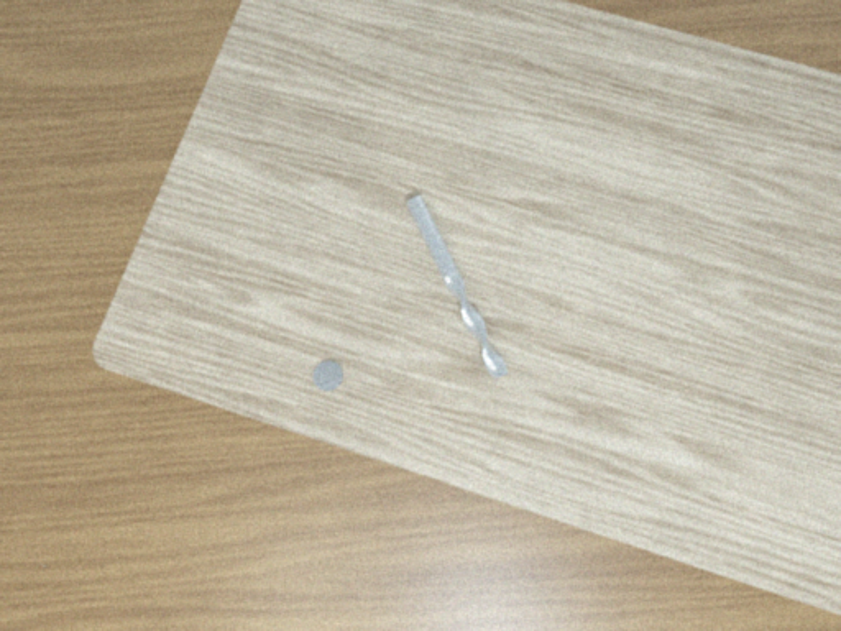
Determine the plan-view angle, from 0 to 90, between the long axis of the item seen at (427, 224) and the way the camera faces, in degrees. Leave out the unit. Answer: 22
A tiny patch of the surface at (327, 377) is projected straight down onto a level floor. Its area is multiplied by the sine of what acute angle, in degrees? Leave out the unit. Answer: 90
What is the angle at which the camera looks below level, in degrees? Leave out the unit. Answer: 81
